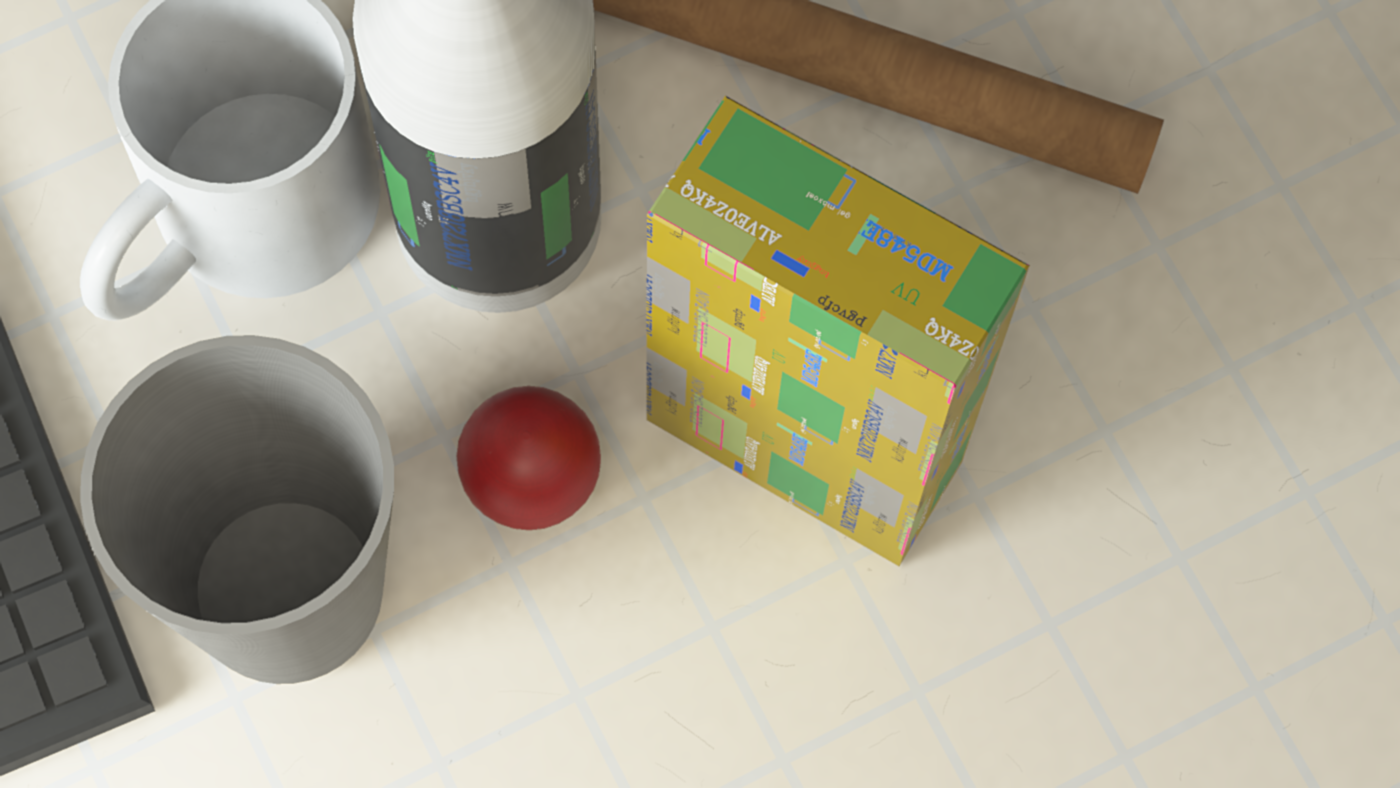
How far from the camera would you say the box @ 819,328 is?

The depth is 29.8 inches.

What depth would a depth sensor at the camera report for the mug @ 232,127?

Close to 37.1 inches.

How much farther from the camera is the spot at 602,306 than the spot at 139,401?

Close to 4.9 inches.

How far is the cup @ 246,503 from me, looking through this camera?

About 35.2 inches from the camera.

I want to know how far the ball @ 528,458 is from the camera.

Maybe 34.2 inches.

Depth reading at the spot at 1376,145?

37.5 inches from the camera.

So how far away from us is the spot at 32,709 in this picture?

It's 34.1 inches away.

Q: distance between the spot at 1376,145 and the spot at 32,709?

I get 18.1 inches.

